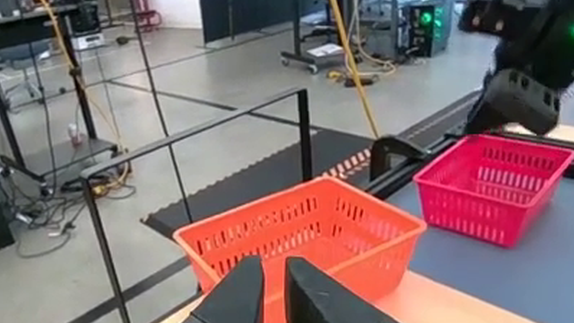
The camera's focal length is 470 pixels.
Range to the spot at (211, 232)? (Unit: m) 0.355 m
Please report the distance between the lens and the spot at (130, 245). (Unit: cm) 198.3 cm
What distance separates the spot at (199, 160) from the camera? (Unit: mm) 2775 mm
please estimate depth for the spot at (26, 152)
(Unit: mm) 2762 mm
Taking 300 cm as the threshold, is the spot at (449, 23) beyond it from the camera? Yep
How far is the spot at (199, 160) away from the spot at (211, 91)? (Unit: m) 1.347 m
